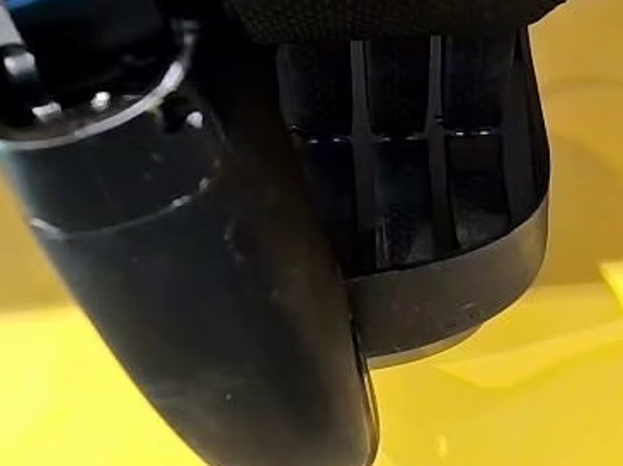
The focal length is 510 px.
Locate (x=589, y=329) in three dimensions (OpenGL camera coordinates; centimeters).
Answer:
(9.1, -3.1, -16.2)

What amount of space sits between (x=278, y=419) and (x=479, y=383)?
0.326ft

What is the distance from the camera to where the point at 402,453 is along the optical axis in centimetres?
14.3

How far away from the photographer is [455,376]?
159 mm

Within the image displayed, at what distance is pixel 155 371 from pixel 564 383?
127 mm

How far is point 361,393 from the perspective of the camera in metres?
0.083

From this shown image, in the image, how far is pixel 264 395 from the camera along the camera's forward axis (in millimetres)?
74

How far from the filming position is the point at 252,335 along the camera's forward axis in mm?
70

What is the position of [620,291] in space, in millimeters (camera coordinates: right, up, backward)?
(107, -20, -171)

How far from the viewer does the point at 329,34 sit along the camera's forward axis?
0.206ft

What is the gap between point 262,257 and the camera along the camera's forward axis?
6.8 cm

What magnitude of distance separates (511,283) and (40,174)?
73 millimetres

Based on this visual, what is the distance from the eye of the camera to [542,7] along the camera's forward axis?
5.9 centimetres

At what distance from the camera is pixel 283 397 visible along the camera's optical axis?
75 millimetres

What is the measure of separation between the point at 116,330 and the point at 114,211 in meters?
0.018

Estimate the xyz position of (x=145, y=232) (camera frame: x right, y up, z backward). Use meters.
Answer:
(-0.019, 0.000, -0.062)

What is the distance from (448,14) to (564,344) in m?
0.135

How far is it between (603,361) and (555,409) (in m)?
0.024
